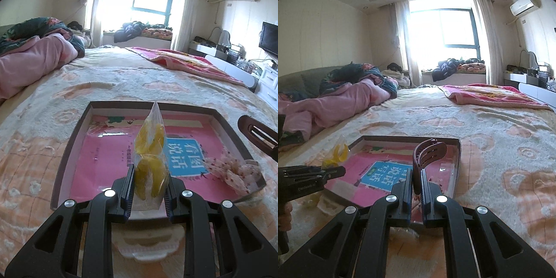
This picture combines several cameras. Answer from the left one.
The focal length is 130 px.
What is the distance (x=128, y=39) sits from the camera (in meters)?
2.04

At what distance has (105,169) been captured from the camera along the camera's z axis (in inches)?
7.50

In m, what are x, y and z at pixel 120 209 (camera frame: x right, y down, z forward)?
(-0.012, 0.041, 0.071)

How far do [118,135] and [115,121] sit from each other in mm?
45

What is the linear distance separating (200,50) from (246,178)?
2.75m

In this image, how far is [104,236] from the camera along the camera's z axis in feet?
0.15

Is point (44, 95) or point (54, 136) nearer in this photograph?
point (54, 136)

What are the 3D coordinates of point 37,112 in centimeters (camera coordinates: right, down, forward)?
(-27.8, -6.8, 28.1)

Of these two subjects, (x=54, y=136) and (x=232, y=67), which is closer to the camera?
(x=54, y=136)

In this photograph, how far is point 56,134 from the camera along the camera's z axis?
24.0cm

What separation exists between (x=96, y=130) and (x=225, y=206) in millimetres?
243

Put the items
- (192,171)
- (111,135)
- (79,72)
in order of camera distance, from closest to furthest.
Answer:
(192,171)
(111,135)
(79,72)

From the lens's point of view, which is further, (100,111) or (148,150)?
(100,111)

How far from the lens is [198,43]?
6.717 ft

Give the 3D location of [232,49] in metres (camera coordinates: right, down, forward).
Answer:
(1.602, -1.568, 1.490)

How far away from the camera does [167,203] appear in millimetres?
80

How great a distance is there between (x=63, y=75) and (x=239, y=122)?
63.9 cm

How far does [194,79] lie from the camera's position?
1.864 feet

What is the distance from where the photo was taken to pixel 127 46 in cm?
213.3

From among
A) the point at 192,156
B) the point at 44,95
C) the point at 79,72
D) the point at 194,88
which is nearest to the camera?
the point at 192,156

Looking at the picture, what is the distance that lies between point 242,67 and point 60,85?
91.75 inches

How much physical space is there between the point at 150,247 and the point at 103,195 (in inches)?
3.18

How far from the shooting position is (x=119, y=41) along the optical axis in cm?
204.8
